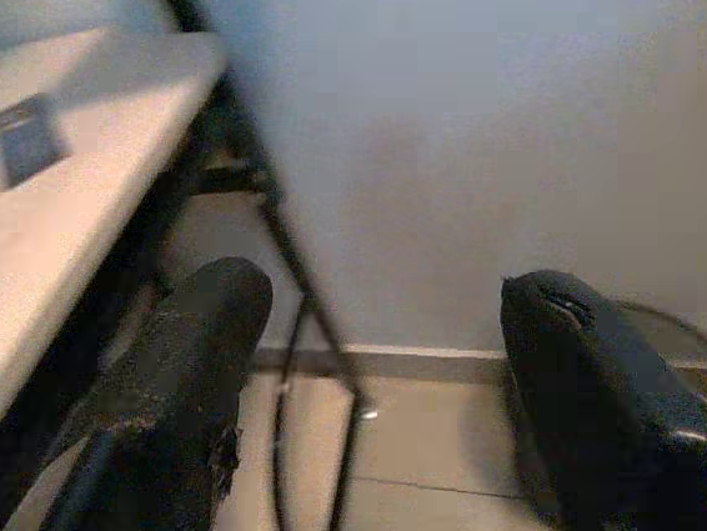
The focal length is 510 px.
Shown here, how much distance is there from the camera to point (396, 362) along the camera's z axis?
0.908 meters

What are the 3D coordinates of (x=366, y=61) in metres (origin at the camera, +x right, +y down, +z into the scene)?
(0.011, -0.183, 0.452)

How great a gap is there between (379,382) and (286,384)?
253 mm

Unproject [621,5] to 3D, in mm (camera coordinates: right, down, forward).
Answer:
(204, -199, 385)

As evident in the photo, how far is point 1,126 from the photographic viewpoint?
381 millimetres

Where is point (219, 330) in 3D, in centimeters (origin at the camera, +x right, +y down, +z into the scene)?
(-2.0, 0.9, 7.3)

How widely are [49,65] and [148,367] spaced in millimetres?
480

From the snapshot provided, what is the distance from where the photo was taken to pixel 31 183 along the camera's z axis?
1.048 ft

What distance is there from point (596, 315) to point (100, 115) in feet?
1.233

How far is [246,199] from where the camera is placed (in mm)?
566

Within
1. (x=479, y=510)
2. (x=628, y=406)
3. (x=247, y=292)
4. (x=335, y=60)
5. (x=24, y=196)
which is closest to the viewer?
(x=628, y=406)

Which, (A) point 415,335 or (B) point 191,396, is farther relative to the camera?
(A) point 415,335

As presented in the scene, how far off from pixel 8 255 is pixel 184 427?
275 mm

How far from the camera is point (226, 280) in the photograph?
8.9 centimetres

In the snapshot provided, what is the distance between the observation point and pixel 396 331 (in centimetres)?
84.5

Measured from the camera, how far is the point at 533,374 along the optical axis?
86 mm

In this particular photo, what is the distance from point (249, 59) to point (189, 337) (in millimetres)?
448

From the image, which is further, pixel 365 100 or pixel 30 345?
pixel 365 100

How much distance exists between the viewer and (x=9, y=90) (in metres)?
0.420

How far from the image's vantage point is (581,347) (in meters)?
0.072

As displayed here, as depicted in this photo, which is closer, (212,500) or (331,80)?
(212,500)

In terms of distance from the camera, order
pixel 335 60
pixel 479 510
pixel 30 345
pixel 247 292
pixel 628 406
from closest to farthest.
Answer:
1. pixel 628 406
2. pixel 247 292
3. pixel 30 345
4. pixel 335 60
5. pixel 479 510

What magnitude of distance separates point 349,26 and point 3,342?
0.349 m
